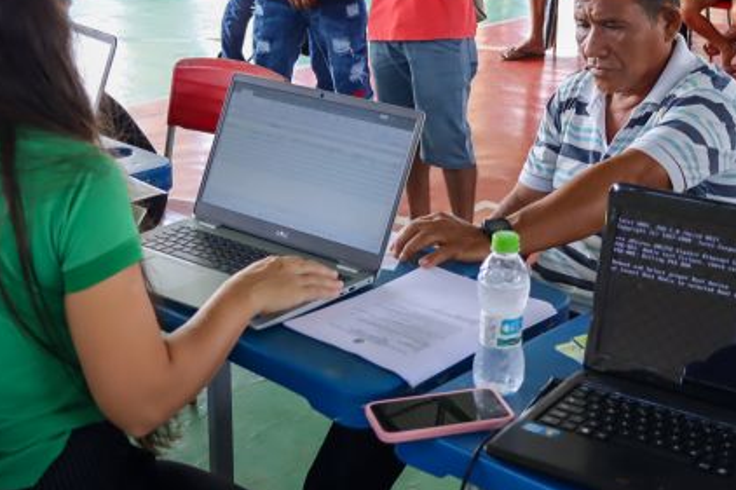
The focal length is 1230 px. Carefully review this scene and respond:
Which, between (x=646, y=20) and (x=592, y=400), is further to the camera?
(x=646, y=20)

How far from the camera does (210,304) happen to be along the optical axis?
1.71m

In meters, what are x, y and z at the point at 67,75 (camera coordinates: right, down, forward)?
(-0.38, -0.21, 1.53)

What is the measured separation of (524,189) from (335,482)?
0.72m

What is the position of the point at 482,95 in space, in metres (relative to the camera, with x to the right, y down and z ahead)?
(0.56, -0.74, 6.09)

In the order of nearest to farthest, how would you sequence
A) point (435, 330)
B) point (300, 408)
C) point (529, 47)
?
point (435, 330) → point (300, 408) → point (529, 47)

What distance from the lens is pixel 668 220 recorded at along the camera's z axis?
1589 mm

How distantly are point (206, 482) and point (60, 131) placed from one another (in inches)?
22.7

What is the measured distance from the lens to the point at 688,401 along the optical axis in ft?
5.22

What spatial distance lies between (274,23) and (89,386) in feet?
9.47

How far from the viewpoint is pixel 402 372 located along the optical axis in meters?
1.71

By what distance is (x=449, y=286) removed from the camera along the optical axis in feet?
6.58

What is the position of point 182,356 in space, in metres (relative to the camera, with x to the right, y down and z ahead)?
(-0.24, 0.14, 1.60)

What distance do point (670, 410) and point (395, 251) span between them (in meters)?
0.64

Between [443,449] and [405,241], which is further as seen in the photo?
[405,241]

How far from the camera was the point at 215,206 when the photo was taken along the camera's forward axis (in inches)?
89.1

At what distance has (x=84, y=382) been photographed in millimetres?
1612

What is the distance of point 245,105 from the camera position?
222 cm

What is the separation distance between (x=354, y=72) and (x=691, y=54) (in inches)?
78.2

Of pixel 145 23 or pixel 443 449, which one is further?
pixel 145 23

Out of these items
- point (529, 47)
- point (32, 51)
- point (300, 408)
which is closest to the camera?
point (32, 51)

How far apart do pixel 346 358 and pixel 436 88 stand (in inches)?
82.7

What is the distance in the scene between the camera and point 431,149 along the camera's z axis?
380 centimetres
